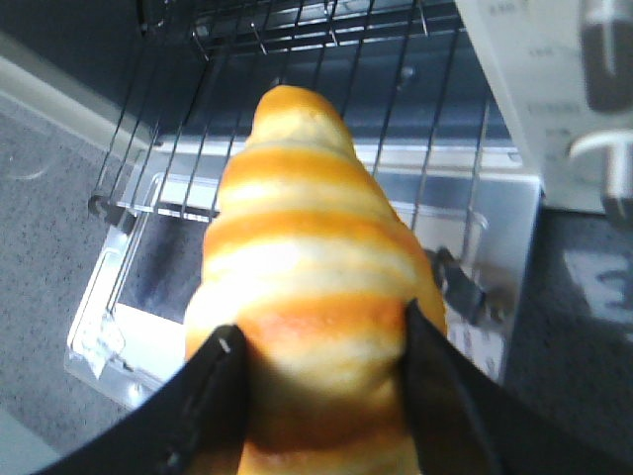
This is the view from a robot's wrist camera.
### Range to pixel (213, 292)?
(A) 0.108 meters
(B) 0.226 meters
A

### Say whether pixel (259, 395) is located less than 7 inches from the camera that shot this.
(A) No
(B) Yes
B

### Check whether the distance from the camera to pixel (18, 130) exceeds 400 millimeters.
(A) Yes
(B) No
A

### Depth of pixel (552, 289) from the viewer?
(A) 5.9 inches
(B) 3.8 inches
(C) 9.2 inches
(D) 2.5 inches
C

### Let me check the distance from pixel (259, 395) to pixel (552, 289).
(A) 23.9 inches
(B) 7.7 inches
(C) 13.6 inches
B

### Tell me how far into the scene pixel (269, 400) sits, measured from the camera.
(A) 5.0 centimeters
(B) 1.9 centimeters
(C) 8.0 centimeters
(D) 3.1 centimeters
C

